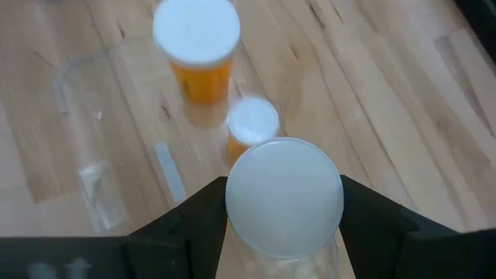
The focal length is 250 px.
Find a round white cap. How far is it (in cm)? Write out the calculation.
Position in the image: (252, 115)
Edge pixels: (229, 128), (276, 111)
Apparent size = √((276 − 229)² + (128 − 111)²) = 50 px
Real size ≈ 2.9 cm
Depth = focal length × real size / apparent size = 250 × 2.9 / 50 = 14.5 cm
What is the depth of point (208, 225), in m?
0.08
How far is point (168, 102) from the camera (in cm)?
19.8
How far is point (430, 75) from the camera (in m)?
0.24
